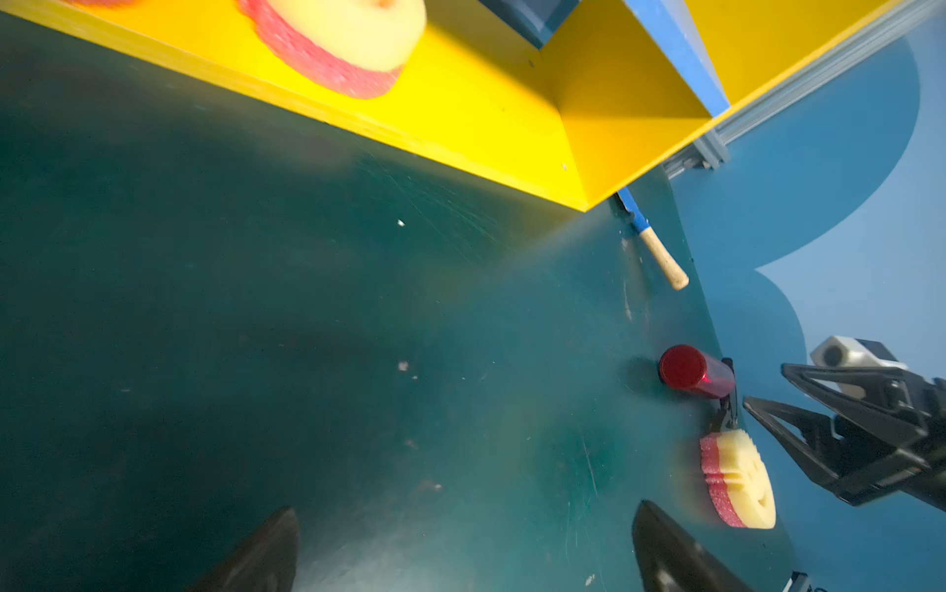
Q: How far off is the round smiley sponge at (734, 469) from the hand's fingertips?
A: about 416 mm
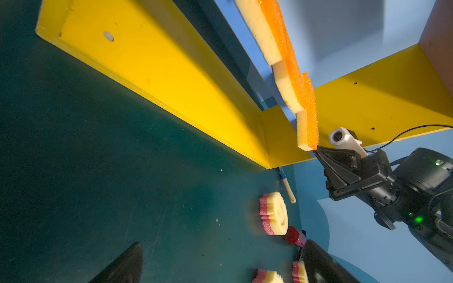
Q: How far off is the orange-topped sponge at (260, 12) from the hand's fingertips?
A: about 164 mm
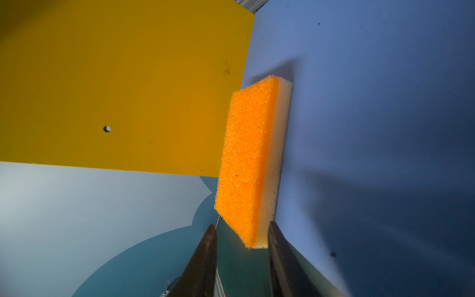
Q: How far off is the orange-topped sponge at (249, 173) from the hand's fingertips?
A: about 42 mm
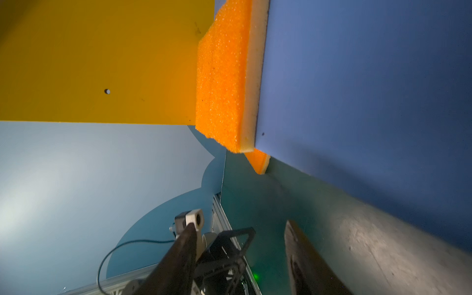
Q: How far off is the orange-topped sponge at (231, 44) from the hand's fingertips?
A: about 122 mm
